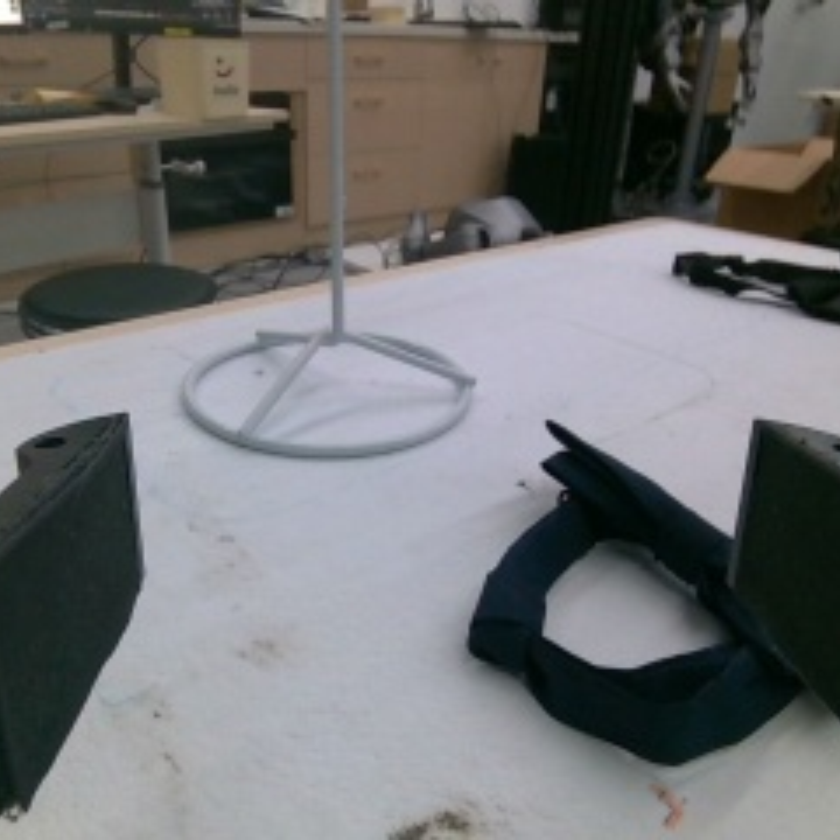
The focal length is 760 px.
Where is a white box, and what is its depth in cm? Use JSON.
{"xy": [204, 61], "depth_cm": 150.4}
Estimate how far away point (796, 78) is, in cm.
374.8
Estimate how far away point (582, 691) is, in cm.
18.6
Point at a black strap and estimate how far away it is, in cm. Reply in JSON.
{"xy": [677, 708], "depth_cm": 17.4}
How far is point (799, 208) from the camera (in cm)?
206.1
